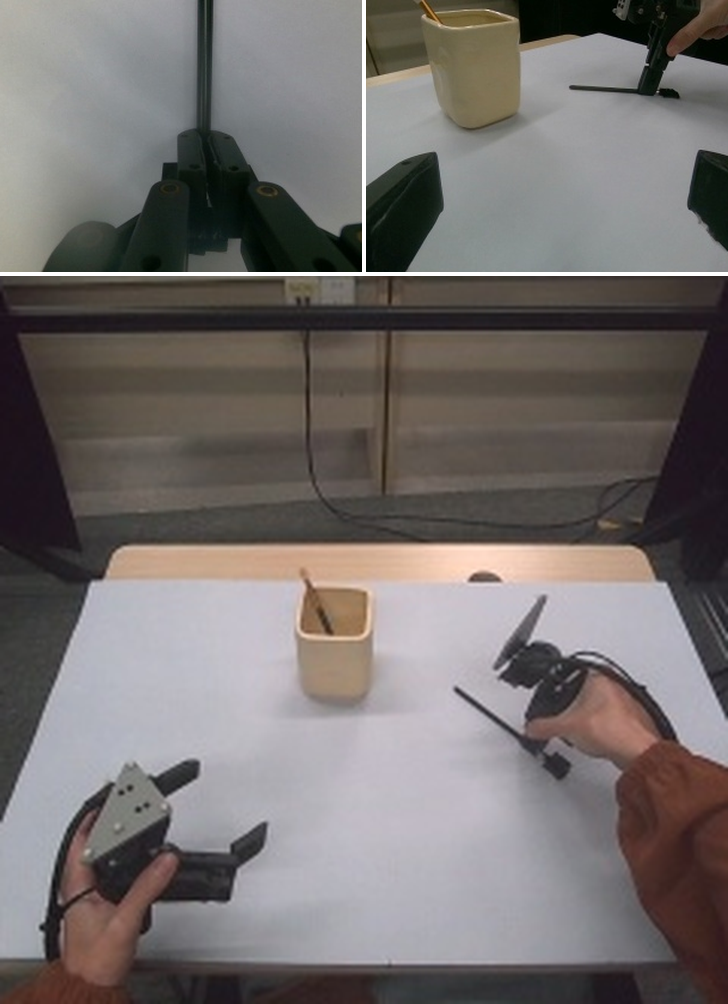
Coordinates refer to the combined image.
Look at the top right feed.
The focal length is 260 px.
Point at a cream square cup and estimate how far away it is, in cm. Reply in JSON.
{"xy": [473, 66], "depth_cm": 24.8}
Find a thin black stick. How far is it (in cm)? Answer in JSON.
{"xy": [602, 90], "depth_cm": 39.1}
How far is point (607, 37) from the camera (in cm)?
63.6
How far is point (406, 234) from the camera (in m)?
0.069
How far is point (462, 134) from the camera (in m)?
0.288
